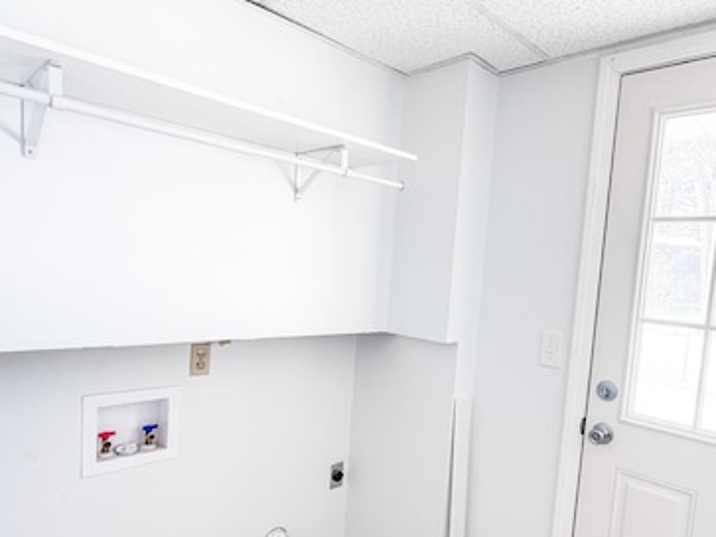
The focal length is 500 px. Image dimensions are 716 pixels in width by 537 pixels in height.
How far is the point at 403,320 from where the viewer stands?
202 centimetres

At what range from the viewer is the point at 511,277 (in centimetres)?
188

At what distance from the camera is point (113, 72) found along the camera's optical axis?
1.11 m

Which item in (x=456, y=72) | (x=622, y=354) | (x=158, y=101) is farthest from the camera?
(x=456, y=72)

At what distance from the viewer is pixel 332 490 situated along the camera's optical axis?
226cm

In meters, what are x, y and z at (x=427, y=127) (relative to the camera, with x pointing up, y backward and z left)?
(0.53, -1.99, -0.28)

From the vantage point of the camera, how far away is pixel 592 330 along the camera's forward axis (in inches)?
64.2

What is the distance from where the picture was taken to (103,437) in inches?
64.8

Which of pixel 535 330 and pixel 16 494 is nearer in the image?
pixel 16 494

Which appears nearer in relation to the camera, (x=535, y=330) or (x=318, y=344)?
(x=535, y=330)

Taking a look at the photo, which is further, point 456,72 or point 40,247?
point 456,72

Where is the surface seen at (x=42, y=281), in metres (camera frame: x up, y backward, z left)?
(-0.05, -1.35, 0.80)

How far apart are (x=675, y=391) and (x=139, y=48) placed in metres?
1.84

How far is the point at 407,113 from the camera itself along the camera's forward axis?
6.83 ft

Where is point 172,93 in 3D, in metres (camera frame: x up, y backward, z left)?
(0.38, -1.20, 0.41)

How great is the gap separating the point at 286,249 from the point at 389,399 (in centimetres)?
82

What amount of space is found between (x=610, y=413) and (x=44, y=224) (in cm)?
174

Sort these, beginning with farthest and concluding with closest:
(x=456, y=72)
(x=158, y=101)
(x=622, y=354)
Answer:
(x=456, y=72) > (x=622, y=354) > (x=158, y=101)

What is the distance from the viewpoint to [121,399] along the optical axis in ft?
5.43

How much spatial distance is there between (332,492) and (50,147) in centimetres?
175

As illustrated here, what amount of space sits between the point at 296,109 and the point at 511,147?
2.62 feet

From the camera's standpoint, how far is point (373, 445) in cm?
220

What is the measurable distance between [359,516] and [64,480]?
124cm
